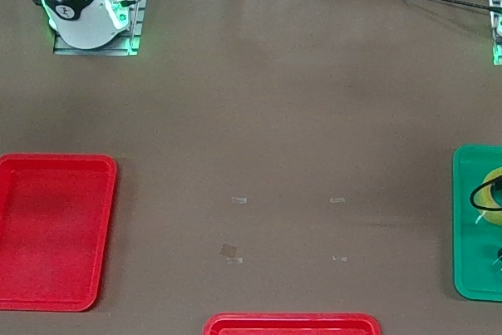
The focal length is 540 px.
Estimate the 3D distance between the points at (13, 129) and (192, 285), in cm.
55.3
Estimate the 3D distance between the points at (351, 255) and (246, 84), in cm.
47.0
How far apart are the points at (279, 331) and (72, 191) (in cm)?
53.4
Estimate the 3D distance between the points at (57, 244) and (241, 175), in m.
0.402
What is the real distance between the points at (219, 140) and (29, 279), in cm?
48.4
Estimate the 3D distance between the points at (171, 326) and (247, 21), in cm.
73.2
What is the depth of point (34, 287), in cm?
108.4
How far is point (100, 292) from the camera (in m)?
1.079
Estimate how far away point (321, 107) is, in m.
1.219
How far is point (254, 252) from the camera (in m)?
1.111
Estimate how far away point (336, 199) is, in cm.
114.7
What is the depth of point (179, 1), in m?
1.314
